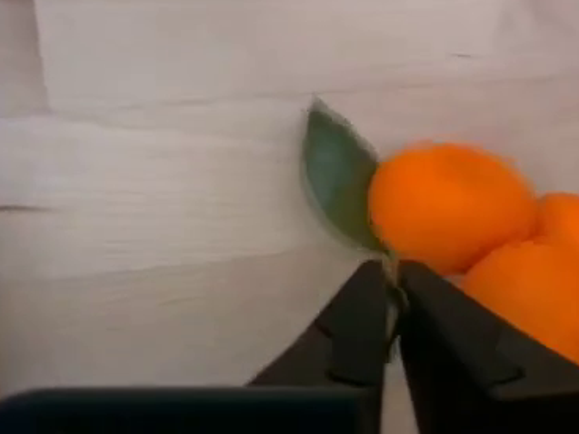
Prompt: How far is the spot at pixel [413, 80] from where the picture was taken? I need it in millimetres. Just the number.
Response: 166

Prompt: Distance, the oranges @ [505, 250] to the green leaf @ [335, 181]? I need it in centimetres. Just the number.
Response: 5.4

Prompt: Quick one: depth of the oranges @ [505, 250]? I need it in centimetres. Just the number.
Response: 12.1

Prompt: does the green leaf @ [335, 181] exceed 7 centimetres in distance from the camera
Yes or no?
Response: Yes

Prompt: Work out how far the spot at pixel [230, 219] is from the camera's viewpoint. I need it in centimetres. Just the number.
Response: 16.7

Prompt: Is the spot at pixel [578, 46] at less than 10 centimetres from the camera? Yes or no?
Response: No

